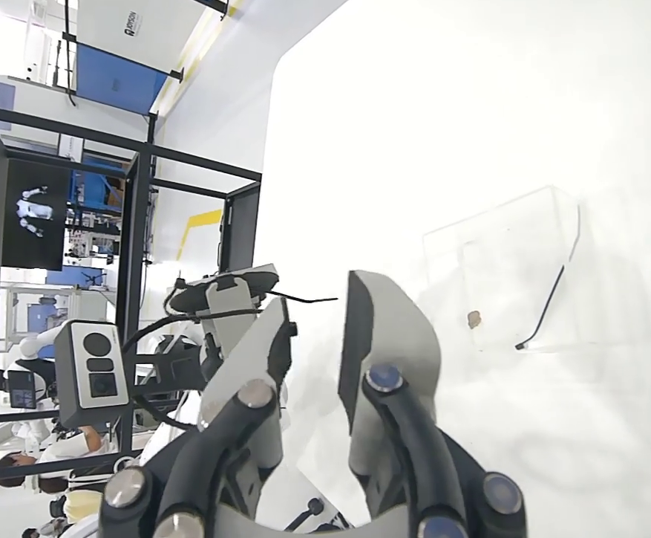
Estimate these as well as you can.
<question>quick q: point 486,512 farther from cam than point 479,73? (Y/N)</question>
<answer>N</answer>
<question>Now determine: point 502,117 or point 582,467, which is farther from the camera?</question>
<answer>point 502,117</answer>
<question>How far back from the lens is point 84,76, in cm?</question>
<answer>about 342.4 centimetres</answer>
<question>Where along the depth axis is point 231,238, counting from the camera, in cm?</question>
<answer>about 119.1 centimetres</answer>
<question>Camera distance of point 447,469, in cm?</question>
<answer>about 6.5 centimetres</answer>
